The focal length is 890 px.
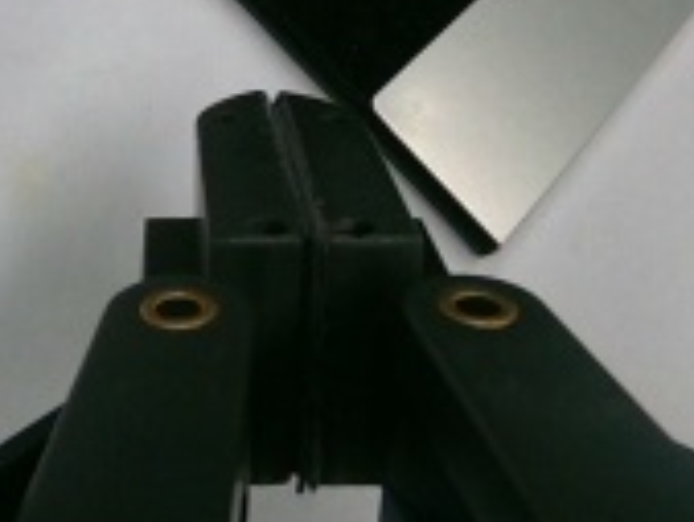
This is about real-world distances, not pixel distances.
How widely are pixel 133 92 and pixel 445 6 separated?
5.9cm

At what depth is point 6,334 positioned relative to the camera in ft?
0.35

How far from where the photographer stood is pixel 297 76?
5.46 inches

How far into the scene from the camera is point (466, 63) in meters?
0.15

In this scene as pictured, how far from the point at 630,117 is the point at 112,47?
0.09m

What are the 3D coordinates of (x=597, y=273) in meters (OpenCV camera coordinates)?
(0.040, 0.002, 0.153)

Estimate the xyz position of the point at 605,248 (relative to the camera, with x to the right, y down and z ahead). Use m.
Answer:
(0.042, -0.002, 0.156)

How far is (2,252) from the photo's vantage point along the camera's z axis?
11.0cm

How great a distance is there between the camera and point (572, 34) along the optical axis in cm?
16.8

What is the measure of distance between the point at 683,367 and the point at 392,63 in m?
0.07

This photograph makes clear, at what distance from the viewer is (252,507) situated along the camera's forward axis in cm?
11.6

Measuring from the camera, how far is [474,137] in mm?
150

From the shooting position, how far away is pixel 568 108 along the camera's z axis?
0.16 metres

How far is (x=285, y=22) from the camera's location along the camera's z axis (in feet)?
0.46

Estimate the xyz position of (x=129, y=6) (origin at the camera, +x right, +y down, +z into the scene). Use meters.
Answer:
(-0.033, -0.038, 0.129)

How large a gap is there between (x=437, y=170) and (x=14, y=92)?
6.6 centimetres
